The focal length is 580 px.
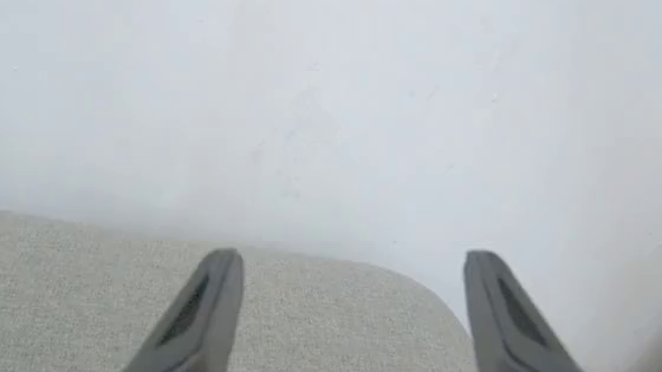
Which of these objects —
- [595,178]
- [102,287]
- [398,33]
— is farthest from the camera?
[595,178]

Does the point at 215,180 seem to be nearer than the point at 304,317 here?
No

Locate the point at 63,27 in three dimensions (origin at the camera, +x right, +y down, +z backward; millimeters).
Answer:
(-199, -118, -440)

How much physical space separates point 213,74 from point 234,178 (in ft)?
0.34

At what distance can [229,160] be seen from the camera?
0.53 meters

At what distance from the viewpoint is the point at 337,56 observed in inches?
18.95

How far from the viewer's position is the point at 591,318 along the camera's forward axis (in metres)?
0.73

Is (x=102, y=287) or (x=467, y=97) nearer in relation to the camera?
(x=102, y=287)

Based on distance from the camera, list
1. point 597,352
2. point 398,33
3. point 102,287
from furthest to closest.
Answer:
point 597,352 > point 398,33 > point 102,287

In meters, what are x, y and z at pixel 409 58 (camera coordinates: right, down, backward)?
(0.066, -0.108, -0.491)

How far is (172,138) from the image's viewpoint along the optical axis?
19.94 inches

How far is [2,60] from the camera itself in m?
0.45

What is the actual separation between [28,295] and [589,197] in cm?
52.5

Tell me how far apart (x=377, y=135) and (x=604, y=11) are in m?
0.22

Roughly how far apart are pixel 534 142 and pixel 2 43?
46.1 centimetres

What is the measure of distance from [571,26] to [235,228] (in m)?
0.36

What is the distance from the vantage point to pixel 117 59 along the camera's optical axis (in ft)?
1.51

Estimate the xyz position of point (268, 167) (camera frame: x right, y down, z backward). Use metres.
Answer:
(-0.057, -0.017, -0.535)

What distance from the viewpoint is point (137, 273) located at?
378 millimetres

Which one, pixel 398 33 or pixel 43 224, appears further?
pixel 398 33

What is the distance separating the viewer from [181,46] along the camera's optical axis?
18.11 inches

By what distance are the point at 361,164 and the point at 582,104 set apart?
216 mm

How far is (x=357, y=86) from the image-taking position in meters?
0.50
